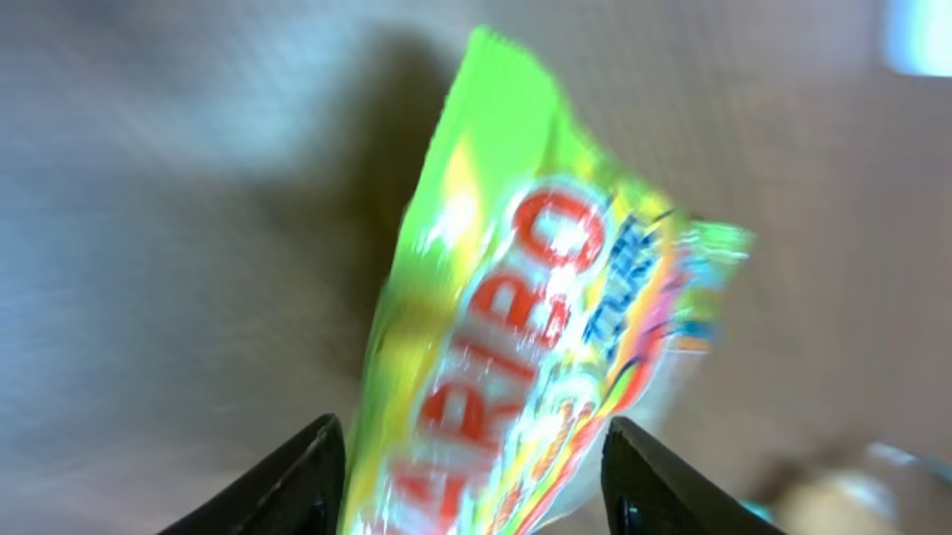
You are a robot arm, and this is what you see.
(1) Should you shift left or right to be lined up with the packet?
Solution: right
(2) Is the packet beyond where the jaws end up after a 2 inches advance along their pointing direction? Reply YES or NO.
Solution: NO
